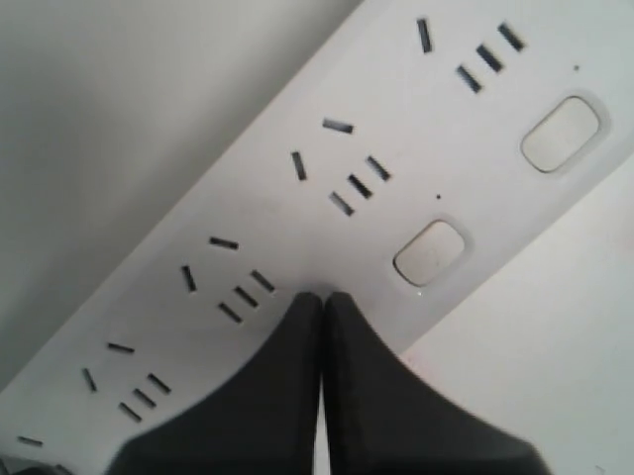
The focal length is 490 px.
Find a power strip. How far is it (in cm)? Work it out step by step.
Pixel: (397, 136)
Opposite edges: (238, 140), (412, 341)
Size in the image = √((412 − 238)² + (341 − 140)²) = 266 px
Actual size ≈ 6.8 cm
Distance from the camera = focal length × actual size ÷ size in the image = 490 × 6.8 ÷ 266 = 12.5 cm
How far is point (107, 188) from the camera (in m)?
0.146
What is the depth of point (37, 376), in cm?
13.3
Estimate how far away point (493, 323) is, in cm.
15.5
